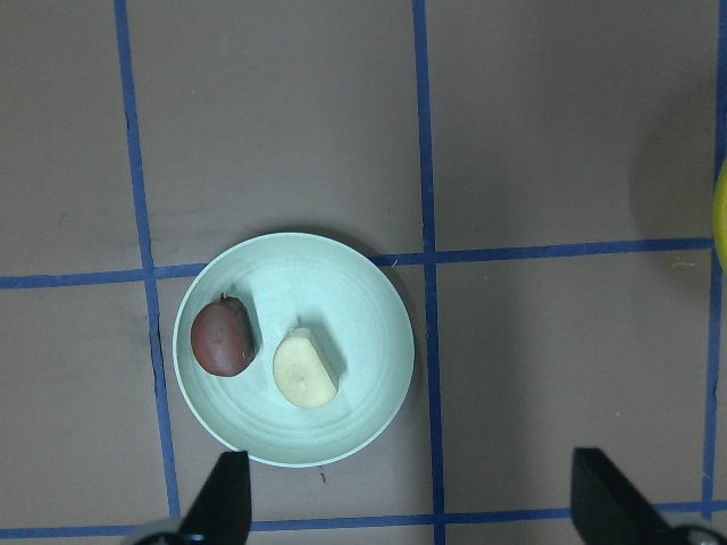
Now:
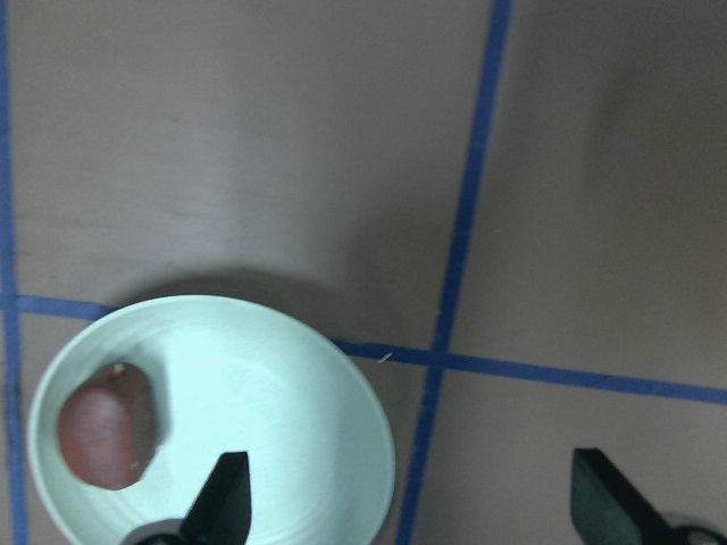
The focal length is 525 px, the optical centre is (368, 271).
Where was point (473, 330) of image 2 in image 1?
[448, 233]
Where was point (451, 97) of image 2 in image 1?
[399, 87]
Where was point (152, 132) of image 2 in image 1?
[225, 146]
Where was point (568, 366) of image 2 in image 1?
[519, 245]
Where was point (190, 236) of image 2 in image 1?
[256, 206]
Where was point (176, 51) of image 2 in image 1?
[232, 95]
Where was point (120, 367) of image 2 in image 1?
[226, 296]
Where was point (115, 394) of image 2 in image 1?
[225, 307]
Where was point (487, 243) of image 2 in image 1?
[443, 172]
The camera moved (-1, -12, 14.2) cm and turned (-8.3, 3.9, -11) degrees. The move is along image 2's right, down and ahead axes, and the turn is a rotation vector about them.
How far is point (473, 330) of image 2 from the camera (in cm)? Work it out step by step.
Match in image 1: (448, 233)
Lens distortion: small
Without the rotation = (448, 233) rotated by (8.3, -3.9, 11) degrees = (426, 169)
Disparity in y = 169 − 330 = -161 px
Pixels from centre = 169 − 271 = -102 px
Depth = (focal length × move down − pixels from centre × move ahead) / disparity = (525 × (-12) − (-102) × 14.2) / (-161) = (-6300 − (-1448.4)) / (-161) = -4851.6 / (-161) = 30.1 cm
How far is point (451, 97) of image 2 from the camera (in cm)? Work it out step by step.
Match in image 1: (399, 87)
Lens distortion: small
Without the rotation = (399, 87) rotated by (8.3, -3.9, 11) degrees = (408, 4)
Disparity in y = 4 − 97 = -93 px
Pixels from centre = 4 − 271 = -267 px
Depth = (focal length × move down − pixels from centre × move ahead) / disparity = (525 × (-12) − (-267) × 14.2) / (-93) = (-6300 − (-3791.4)) / (-93) = -2508.6 / (-93) = 27.0 cm
